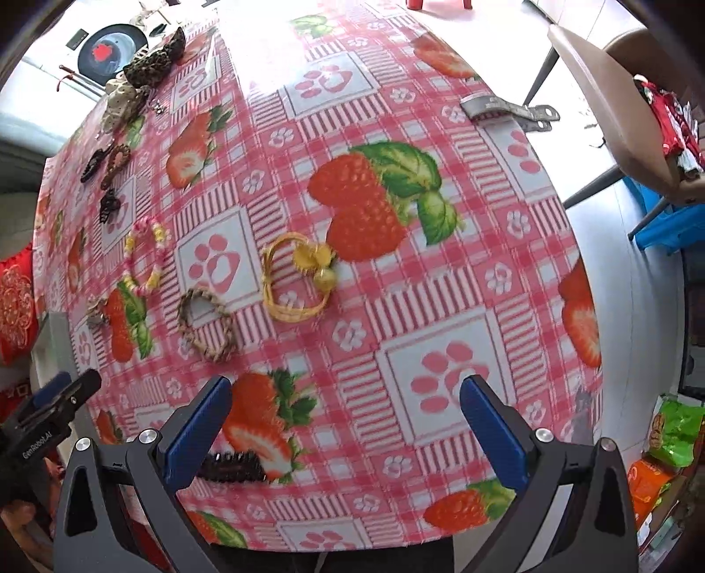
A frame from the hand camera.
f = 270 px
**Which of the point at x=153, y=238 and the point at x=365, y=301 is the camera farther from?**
The point at x=153, y=238

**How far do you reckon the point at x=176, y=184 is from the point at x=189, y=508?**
Approx. 32.3 centimeters

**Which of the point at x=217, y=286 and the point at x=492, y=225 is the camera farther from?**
The point at x=217, y=286

